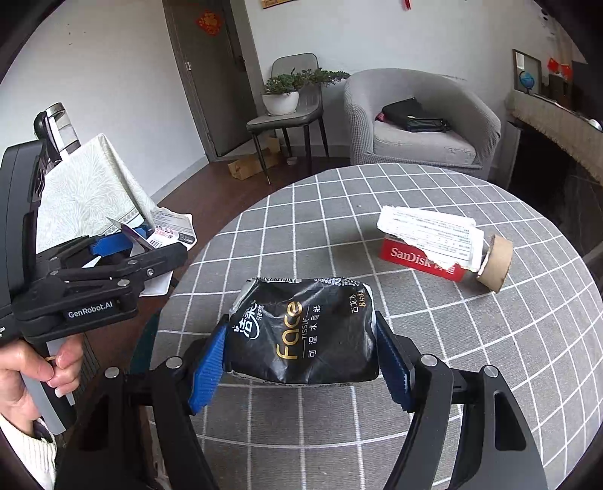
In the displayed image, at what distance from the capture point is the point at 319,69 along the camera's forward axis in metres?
1.038

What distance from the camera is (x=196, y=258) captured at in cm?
23.2

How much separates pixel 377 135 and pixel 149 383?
102.2 cm

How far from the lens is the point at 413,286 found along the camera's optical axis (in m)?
0.165

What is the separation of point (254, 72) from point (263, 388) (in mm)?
3081

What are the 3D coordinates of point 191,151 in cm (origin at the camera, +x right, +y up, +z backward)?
(-106.8, 100.2, -192.5)

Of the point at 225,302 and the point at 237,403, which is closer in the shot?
the point at 237,403

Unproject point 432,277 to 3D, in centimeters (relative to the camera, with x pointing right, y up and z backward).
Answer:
(10.7, -1.9, -16.6)

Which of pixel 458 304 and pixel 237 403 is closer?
pixel 237 403

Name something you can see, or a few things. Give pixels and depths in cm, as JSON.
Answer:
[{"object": "red box", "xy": [418, 258], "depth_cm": 17.1}, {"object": "round table", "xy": [484, 333], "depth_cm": 12.1}, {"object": "grey armchair", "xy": [422, 145], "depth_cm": 78.1}, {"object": "chair", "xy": [290, 113], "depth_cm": 120.7}, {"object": "black tissue wrapper", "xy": [302, 332], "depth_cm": 10.1}, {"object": "cardboard tube", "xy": [498, 262], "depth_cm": 12.9}]

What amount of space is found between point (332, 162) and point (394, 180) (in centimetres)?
137.4

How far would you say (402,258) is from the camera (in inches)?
7.06

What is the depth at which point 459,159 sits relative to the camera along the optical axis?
29.87 inches

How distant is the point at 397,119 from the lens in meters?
0.939

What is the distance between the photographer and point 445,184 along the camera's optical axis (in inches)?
10.19

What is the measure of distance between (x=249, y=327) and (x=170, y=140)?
7.276 ft

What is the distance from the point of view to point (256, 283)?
11.9cm
